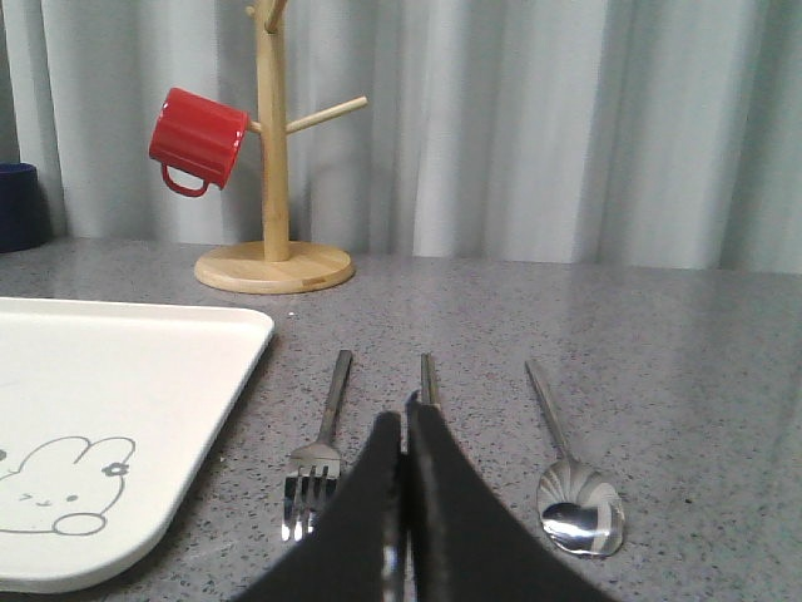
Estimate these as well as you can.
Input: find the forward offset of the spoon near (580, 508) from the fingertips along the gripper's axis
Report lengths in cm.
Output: 12.5
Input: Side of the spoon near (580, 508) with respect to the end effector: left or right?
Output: right
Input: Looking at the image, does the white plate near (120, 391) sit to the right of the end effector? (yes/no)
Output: No.
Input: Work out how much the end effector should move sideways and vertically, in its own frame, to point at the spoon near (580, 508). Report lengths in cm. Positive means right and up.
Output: (7.7, -11.7)
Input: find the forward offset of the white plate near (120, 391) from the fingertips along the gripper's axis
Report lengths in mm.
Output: 216
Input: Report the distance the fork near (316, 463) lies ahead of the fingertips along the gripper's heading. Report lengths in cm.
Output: 13.8
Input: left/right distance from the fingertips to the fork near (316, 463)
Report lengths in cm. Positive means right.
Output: -4.1
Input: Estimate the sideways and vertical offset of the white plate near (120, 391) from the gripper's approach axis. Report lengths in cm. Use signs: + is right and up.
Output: (-16.4, -11.2)
